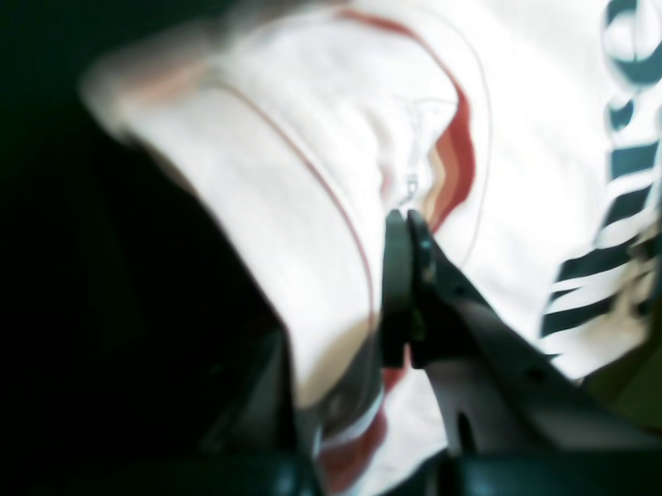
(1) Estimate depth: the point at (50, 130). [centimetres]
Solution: 10.6 cm
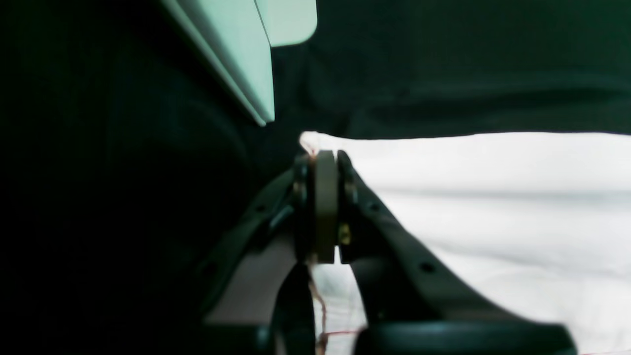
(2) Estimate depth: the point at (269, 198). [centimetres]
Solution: 9.1 cm
